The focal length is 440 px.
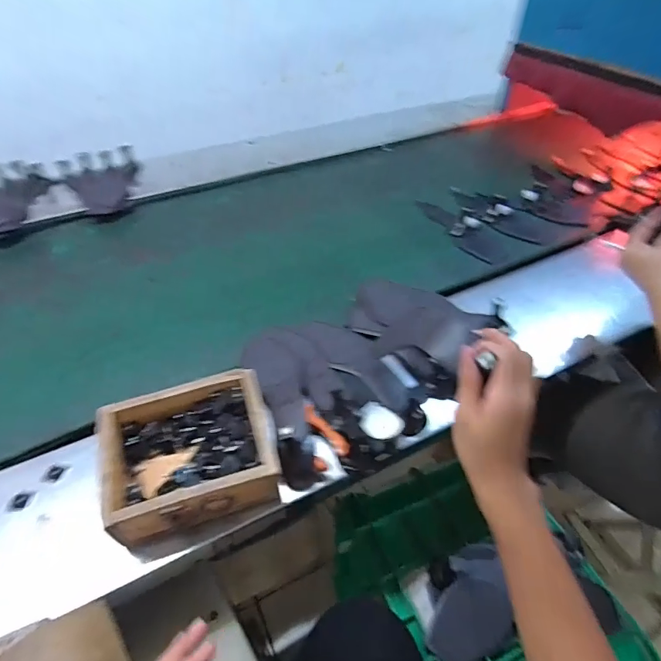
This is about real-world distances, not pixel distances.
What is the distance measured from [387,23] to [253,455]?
2554 mm

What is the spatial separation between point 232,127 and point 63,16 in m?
0.880

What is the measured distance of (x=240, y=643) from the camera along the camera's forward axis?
501 mm

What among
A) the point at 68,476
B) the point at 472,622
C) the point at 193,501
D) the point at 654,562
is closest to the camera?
the point at 193,501

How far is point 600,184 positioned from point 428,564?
0.931 meters

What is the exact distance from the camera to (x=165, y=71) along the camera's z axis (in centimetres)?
210.8

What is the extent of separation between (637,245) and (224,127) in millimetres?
2268

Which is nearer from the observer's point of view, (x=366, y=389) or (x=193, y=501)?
(x=193, y=501)

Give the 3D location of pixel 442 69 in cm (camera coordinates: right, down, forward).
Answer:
(60.2, -139.7, 234.4)

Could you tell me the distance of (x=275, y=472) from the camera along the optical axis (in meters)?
0.461

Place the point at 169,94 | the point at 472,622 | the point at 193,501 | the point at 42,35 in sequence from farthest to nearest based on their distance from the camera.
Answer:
the point at 169,94
the point at 42,35
the point at 472,622
the point at 193,501

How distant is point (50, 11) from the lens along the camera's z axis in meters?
1.645

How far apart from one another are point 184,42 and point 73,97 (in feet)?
1.946

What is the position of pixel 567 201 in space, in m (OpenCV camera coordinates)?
(0.522, -0.284, 0.962)

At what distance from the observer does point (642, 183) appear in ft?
3.361

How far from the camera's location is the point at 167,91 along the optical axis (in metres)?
2.158

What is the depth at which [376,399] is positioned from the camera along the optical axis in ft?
1.863

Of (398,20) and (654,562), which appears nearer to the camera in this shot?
(654,562)

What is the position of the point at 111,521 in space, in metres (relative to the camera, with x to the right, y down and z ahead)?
(-0.213, 0.186, 0.426)

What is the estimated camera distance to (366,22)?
2.303 metres

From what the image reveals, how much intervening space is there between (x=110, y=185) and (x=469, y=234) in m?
0.832

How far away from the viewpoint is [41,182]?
1.001 meters

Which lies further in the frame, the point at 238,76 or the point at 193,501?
the point at 238,76
